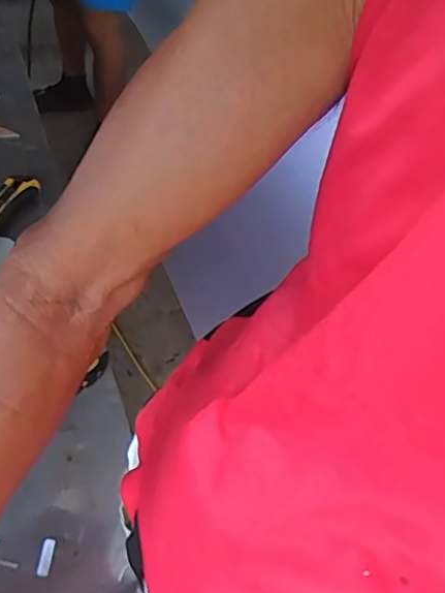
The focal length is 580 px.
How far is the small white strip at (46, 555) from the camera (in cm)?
44.6
